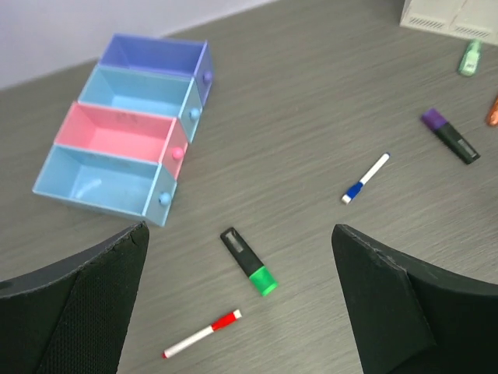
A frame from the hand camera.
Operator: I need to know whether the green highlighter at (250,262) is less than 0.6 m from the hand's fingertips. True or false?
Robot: True.
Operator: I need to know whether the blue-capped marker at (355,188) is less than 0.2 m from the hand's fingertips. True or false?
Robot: False.
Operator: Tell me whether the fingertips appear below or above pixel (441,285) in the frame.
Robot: Above.
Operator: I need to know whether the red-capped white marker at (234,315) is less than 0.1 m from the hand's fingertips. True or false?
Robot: False.
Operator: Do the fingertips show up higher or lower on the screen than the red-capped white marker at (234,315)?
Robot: Higher.
